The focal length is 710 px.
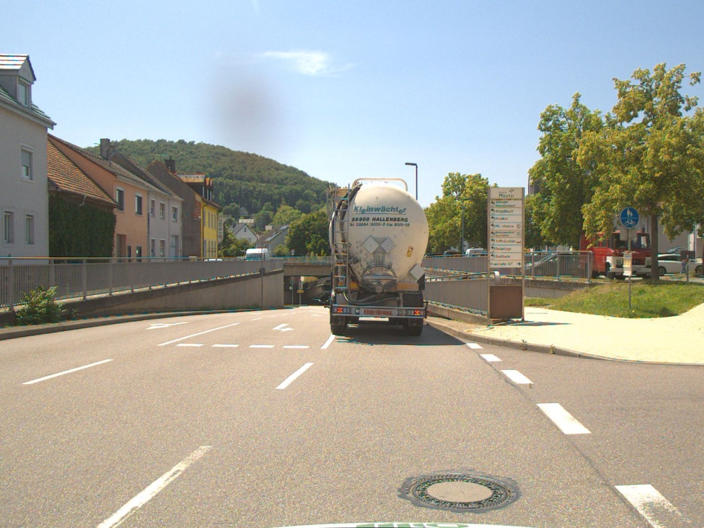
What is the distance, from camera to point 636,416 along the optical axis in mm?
7027

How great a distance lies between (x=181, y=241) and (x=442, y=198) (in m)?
25.2

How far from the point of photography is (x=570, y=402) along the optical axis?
7860mm

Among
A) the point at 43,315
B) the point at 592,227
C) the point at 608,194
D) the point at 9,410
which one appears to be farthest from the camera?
the point at 592,227

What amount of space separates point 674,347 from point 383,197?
732 cm

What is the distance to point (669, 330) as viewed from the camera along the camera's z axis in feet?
51.9

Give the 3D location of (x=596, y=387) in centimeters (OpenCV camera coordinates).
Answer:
(306, 148, 880)

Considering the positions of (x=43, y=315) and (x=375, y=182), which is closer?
(x=375, y=182)

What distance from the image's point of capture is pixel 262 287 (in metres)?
65.2

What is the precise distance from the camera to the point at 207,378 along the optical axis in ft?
32.7

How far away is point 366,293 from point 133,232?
3572cm

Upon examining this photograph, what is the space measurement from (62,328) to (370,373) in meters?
11.2

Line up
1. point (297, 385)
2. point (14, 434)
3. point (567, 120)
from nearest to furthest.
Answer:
point (14, 434)
point (297, 385)
point (567, 120)

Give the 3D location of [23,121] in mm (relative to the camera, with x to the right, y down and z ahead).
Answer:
(-14867, -6157, 32678)

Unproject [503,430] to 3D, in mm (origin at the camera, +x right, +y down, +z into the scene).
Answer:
(1427, 1497, 6653)

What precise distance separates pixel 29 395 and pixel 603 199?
2570 cm

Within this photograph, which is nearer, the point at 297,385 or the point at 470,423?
the point at 470,423

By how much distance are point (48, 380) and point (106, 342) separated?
613 cm

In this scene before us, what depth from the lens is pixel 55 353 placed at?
13.5 metres

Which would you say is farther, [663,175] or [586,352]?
[663,175]

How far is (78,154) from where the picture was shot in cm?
4866

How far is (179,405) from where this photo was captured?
791cm

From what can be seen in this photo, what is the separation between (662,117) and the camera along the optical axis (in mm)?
29017
